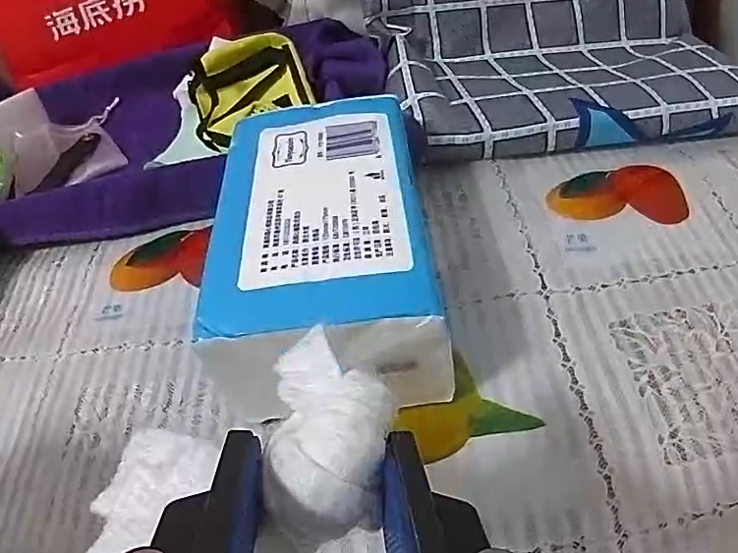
- At a constant speed, which of the blue tissue pack or the white tissue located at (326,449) would the camera reach later if heading straight for it?
- the blue tissue pack
- Sorting objects by depth in ascending order, with depth measured from the camera, which comes first, the blue tissue pack or the white tissue?
- the white tissue
